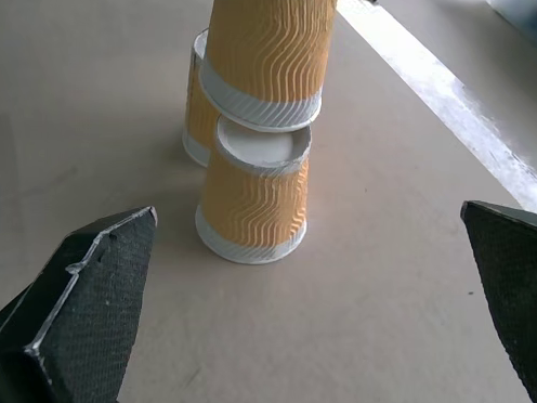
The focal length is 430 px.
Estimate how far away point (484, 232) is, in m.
0.092
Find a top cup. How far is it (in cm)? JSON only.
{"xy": [274, 2], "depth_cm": 18.2}
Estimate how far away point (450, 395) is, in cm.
23.0
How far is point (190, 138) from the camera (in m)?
0.307
